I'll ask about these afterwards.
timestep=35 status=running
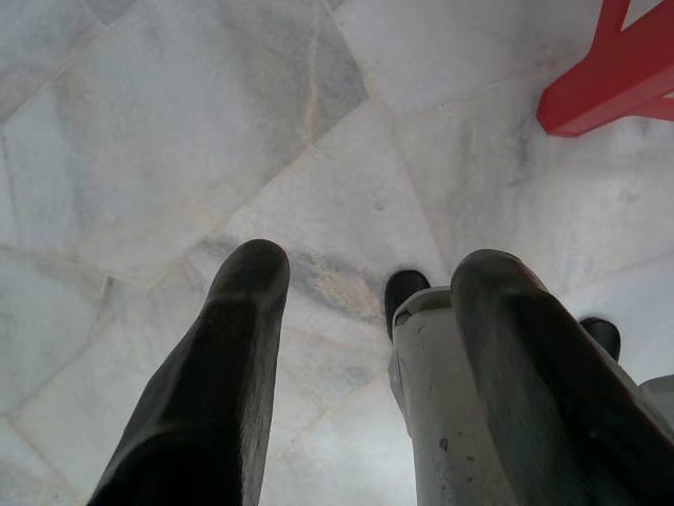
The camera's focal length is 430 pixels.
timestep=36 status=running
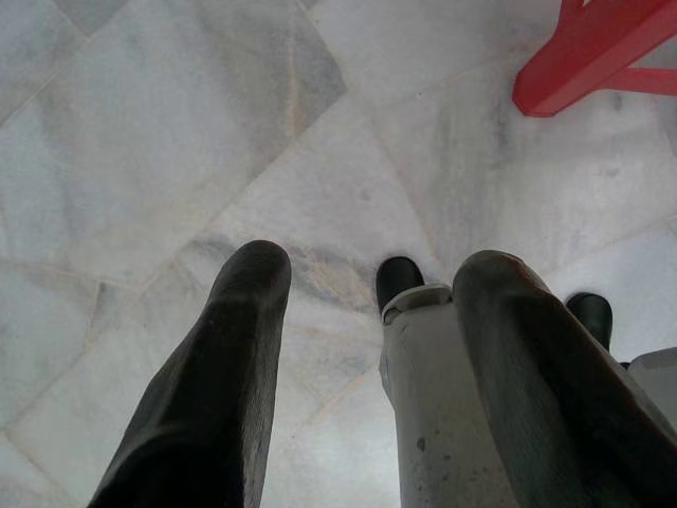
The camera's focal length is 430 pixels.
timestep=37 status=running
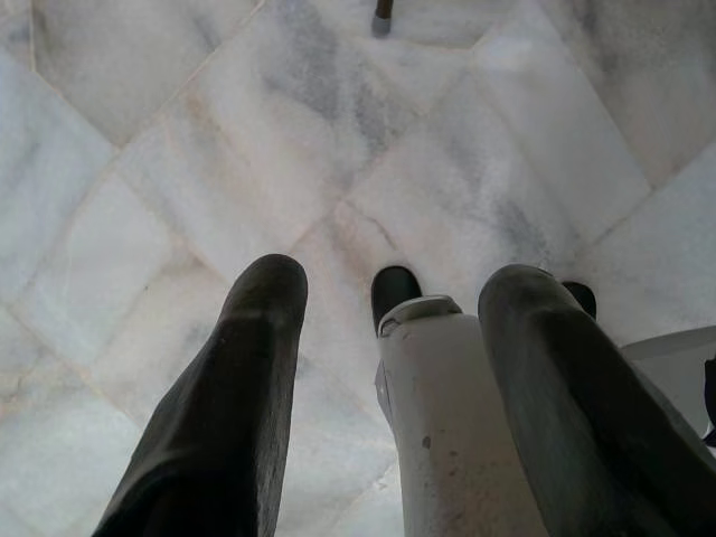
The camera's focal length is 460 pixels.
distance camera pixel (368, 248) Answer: roughly 61.0 cm
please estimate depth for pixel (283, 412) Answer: roughly 7.9 cm
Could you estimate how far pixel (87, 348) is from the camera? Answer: roughly 63.0 cm
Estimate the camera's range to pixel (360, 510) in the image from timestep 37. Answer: roughly 62.5 cm
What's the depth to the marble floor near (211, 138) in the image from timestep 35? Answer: roughly 63.2 cm
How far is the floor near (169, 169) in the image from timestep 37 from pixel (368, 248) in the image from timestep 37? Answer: roughly 29.4 cm
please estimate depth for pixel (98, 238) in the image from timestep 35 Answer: roughly 64.5 cm
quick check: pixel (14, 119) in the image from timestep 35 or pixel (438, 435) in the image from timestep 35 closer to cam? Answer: pixel (438, 435) in the image from timestep 35
